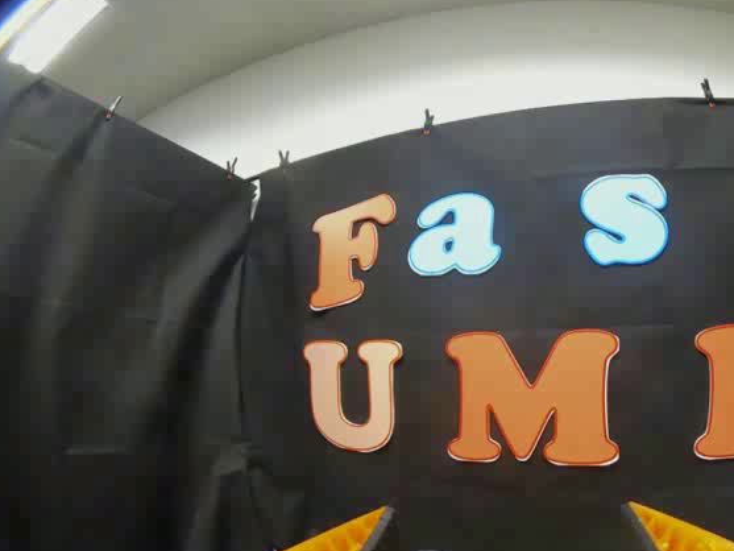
Please identify which of the surface at (x=262, y=198) and the surface at (x=311, y=95) is nearest the camera. Tell me briefly.
=> The surface at (x=262, y=198) is nearer the lens.
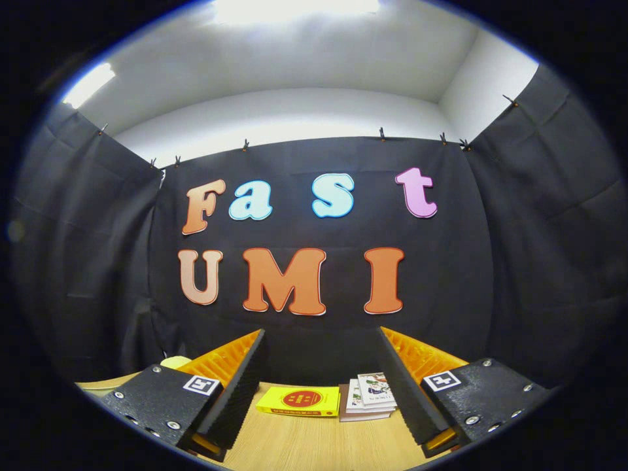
Please identify which of the surface at (x=400, y=99) and the surface at (x=275, y=216) is nearest the camera. Tell me briefly.
=> The surface at (x=275, y=216) is nearer the lens.
